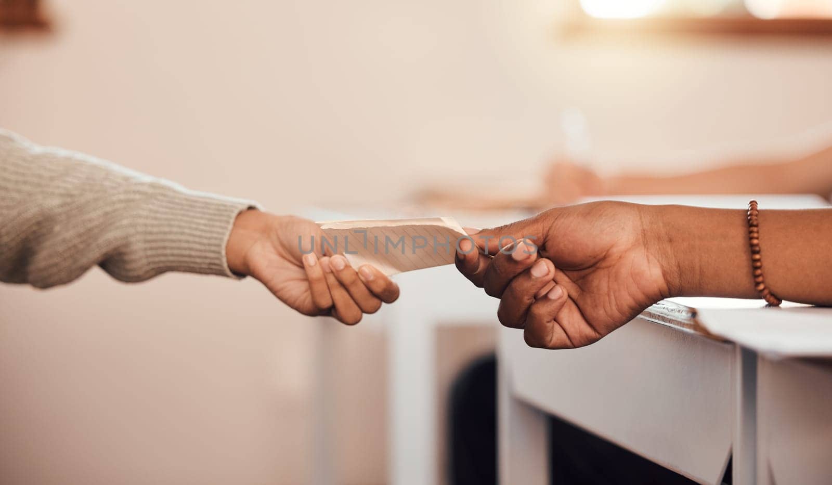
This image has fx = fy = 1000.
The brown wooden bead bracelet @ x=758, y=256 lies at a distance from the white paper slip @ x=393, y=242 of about 23.1 centimetres.
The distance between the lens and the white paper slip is 66.3 centimetres.
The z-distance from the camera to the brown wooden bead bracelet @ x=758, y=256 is 62.1 centimetres.
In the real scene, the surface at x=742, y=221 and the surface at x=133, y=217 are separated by 45.5 centimetres, point to point.
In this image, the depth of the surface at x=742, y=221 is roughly 63.7 centimetres.
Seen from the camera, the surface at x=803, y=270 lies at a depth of 61.4 centimetres.
